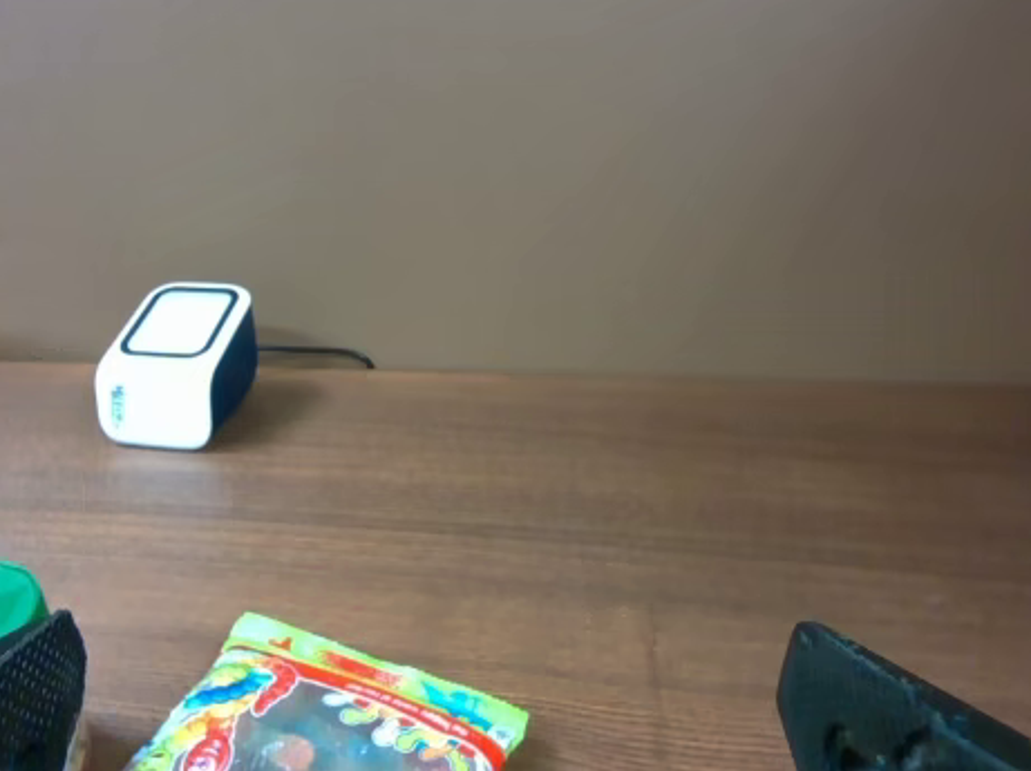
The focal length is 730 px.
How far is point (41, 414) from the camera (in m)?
0.57
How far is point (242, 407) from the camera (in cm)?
57.8
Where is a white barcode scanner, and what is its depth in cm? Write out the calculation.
Position in the image: (182, 356)
Endpoints: (99, 365), (256, 365)
Span in pixels = 256 − 99 = 157 px
Physical span ≈ 11.0 cm
Distance = focal length × physical span ÷ span in pixels = 730 × 11.0 ÷ 157 = 51.1 cm
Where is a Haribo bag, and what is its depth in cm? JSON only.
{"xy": [307, 718], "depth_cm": 26.4}
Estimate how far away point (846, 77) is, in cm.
50.2
